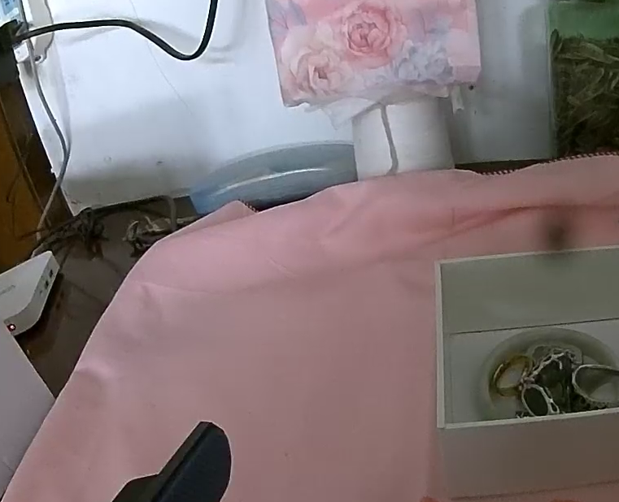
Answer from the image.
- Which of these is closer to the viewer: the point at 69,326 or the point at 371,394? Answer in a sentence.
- The point at 371,394 is closest.
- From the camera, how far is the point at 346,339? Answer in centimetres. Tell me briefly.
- 25.9 centimetres or so.
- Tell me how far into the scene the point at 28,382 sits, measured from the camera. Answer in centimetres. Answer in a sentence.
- It's about 25.7 centimetres away.
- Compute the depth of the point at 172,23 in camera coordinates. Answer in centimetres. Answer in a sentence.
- The depth is 41.6 centimetres.
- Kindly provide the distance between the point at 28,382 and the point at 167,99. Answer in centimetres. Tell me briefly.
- Best guess: 30.4 centimetres.
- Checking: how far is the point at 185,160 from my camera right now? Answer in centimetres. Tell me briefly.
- Depth: 49.8 centimetres.
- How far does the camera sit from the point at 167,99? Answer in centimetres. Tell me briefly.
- Depth: 46.6 centimetres.
